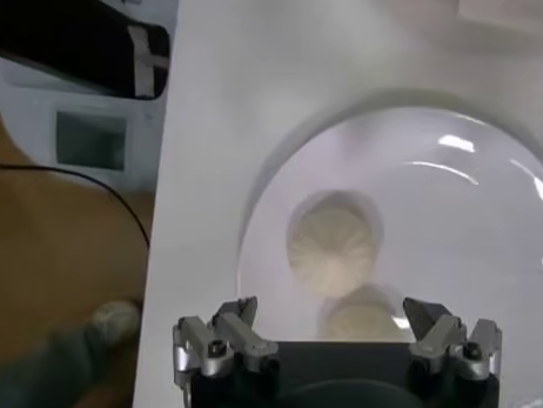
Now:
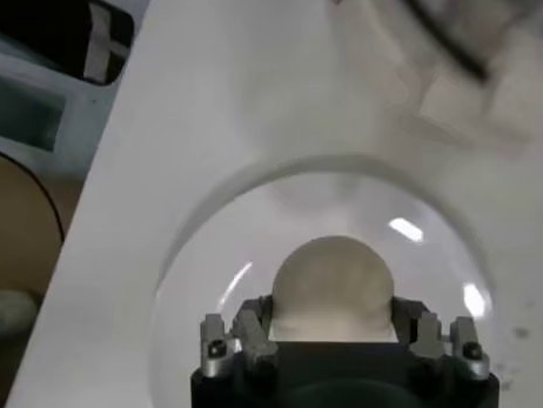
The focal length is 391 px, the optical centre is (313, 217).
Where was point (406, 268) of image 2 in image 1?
[471, 192]
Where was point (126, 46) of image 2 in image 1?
[166, 57]
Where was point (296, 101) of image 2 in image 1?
[329, 51]
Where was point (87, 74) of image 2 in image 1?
[138, 93]
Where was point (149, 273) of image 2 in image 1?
[226, 241]
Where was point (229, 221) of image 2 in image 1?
[288, 178]
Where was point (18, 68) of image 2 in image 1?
[82, 102]
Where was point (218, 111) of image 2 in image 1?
[257, 78]
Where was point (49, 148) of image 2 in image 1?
[121, 168]
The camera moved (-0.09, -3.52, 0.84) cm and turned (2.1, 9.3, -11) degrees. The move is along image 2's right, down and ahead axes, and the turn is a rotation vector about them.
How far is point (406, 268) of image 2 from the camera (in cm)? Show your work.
In image 1: (471, 192)
Lens distortion: small
Corrected for the turn = (471, 192) rotated by (-2.1, -9.3, 11) degrees = (402, 230)
Parallax in y = 230 - 268 = -38 px
Pixels from centre = 230 - 217 = 13 px
Depth = (focal length · move down - pixels from centre · move ahead) / parallax = (391 · (-3.52) - 13 · 0.84) / (-38) = (-1376.32 - 10.92) / (-38) = -1387.24 / (-38) = 36.5 cm
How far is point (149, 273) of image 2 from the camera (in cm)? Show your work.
In image 1: (226, 241)
Lens distortion: small
Corrected for the turn = (226, 241) rotated by (-2.1, -9.3, 11) degrees = (152, 233)
Parallax in y = 233 - 273 = -40 px
Pixels from centre = 233 - 217 = 16 px
Depth = (focal length · move down - pixels from centre · move ahead) / parallax = (391 · (-3.52) - 16 · 0.84) / (-40) = (-1376.32 - 13.44) / (-40) = -1389.76 / (-40) = 34.7 cm
